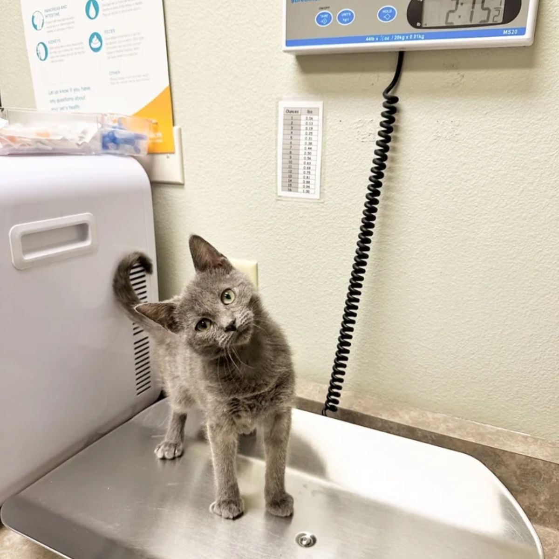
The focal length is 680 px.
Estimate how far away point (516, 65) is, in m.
0.579
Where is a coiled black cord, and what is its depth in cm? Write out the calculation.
Location: (364, 241)
Opposite edges: (324, 414), (400, 51)
Span in the image = sqrt((400 - 324)**2 + (414 - 51)**2) = 371 px
Actual span ~ 35.8 cm
Depth = focal length * actual span / span in the image = 680 * 35.8 / 371 = 65.6 cm
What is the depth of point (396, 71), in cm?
61.4
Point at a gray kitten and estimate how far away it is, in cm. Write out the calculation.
Location: (220, 369)
Opposite edges: (191, 237), (276, 514)
Span in the image = sqrt((276 - 191)**2 + (514 - 237)**2) = 290 px
Actual span ~ 24.9 cm
Depth = focal length * actual span / span in the image = 680 * 24.9 / 290 = 58.4 cm
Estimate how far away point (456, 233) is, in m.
0.628
